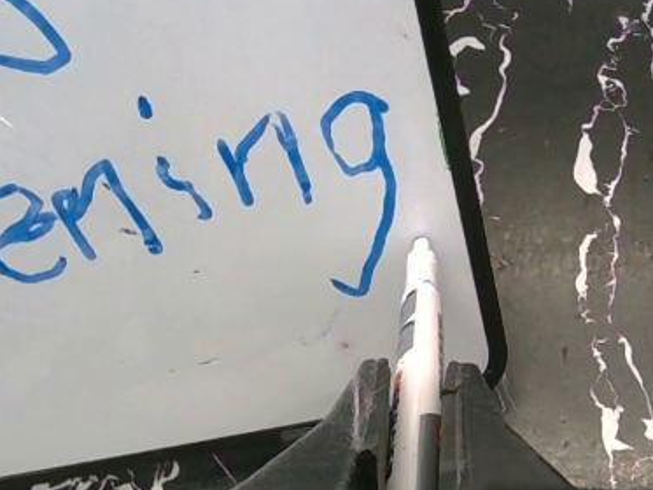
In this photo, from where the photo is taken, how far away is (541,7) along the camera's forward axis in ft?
1.039

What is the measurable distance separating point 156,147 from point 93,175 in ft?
0.061

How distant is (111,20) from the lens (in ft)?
0.603

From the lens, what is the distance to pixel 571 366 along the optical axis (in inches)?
9.77

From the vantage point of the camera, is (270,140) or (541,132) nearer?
(270,140)

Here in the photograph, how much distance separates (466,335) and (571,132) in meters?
0.114

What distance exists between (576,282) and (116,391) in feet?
0.509

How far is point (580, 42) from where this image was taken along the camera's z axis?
30.3 centimetres

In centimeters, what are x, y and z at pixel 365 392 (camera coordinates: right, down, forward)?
(0.6, 2.4, 12.2)

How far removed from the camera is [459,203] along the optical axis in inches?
7.64

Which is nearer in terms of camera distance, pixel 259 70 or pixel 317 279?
pixel 259 70

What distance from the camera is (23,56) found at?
0.627 feet

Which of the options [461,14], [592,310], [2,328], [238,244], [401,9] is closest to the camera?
[401,9]

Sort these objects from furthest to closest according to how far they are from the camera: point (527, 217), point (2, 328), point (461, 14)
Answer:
1. point (461, 14)
2. point (527, 217)
3. point (2, 328)

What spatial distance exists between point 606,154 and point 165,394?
0.178m

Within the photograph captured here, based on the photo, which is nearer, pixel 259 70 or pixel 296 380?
pixel 259 70

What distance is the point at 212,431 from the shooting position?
0.793ft

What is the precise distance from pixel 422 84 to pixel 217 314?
87 mm

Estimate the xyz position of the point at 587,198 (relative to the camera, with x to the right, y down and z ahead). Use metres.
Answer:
(0.097, -0.018, 0.273)

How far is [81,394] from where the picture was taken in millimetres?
240

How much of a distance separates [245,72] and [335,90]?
0.069 feet

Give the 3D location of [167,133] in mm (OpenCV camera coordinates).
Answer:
(-37, -27, 195)

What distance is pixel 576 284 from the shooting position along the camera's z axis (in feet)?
0.853
